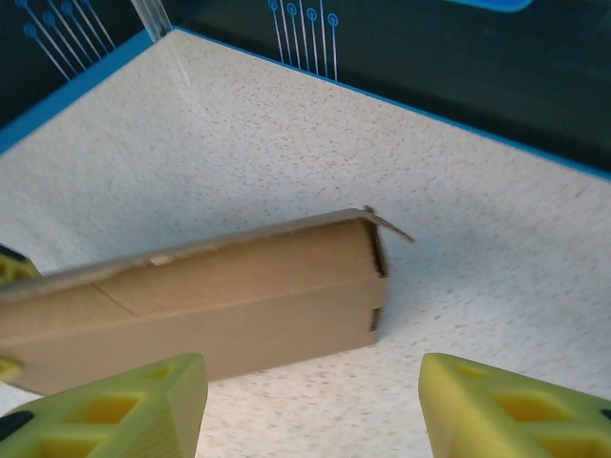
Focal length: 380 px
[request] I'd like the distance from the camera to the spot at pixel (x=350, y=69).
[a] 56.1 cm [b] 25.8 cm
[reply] a
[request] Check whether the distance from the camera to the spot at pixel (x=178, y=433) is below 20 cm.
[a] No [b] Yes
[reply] b
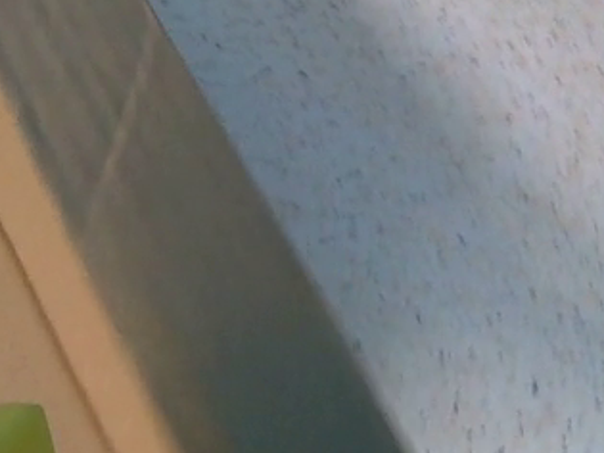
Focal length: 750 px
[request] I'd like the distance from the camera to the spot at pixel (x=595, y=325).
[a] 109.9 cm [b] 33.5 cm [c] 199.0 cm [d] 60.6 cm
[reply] b
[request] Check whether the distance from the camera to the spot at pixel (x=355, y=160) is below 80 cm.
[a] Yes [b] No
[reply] a
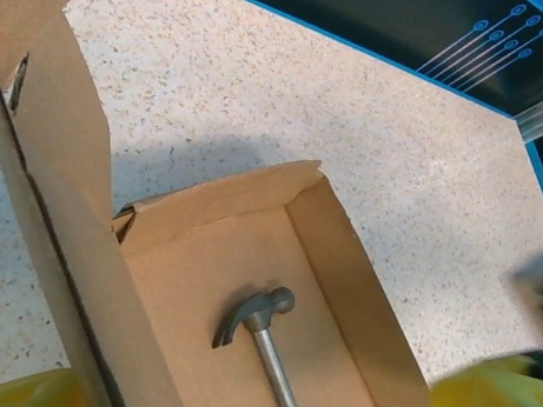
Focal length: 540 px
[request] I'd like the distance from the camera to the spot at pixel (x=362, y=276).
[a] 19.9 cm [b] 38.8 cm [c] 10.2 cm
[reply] b
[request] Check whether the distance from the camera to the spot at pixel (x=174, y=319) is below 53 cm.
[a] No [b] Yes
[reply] b
